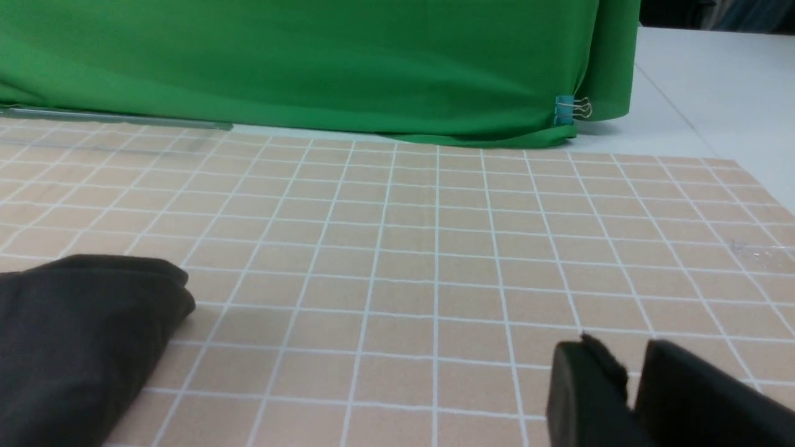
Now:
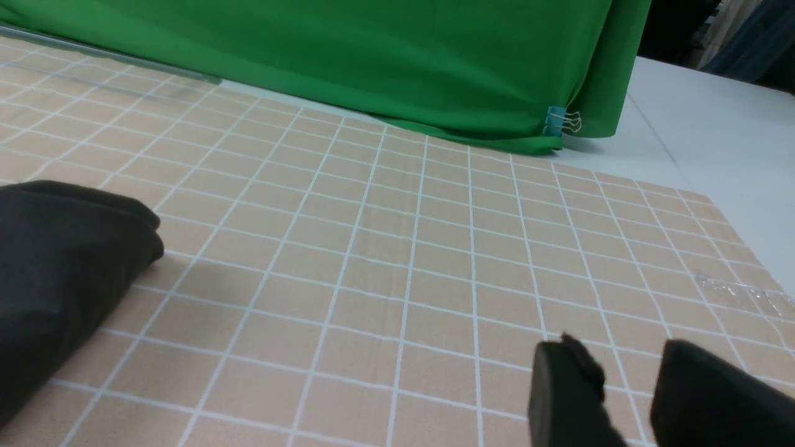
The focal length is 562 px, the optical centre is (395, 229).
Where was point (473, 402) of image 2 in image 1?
[515, 411]
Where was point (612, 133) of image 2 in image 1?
[626, 111]
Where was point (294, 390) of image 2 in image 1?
[335, 423]
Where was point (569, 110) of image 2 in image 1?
[577, 97]
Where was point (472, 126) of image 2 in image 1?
[481, 129]
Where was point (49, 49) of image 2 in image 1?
[68, 124]
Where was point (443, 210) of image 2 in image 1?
[463, 218]
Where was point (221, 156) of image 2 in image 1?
[240, 200]
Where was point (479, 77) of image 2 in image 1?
[480, 79]
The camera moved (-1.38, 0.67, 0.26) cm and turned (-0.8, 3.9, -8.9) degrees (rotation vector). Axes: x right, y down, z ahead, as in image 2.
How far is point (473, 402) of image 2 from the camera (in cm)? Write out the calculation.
In image 1: (515, 411)
Lens distortion: small
Without the rotation = (515, 411) rotated by (0.8, -3.9, 8.9) degrees = (447, 414)
Disparity in x = 447 − 473 = -26 px
Pixels from centre = 447 − 395 = 52 px
Depth = (focal length × move right − pixels from centre × move ahead) / disparity = (562 × (-1.38) − 52 × 0.26) / (-26) = (-775.56 − 13.52) / (-26) = -789.08 / (-26) = 30.3 cm
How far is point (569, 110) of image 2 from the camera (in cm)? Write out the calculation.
In image 1: (577, 97)
Lens distortion: small
Without the rotation = (577, 97) rotated by (0.8, -3.9, 8.9) degrees = (555, 118)
Disparity in x = 555 − 569 = -14 px
Pixels from centre = 555 − 395 = 160 px
Depth = (focal length × move right − pixels from centre × move ahead) / disparity = (562 × (-1.38) − 160 × 0.26) / (-14) = (-775.56 − 41.6) / (-14) = -817.16 / (-14) = 58.4 cm
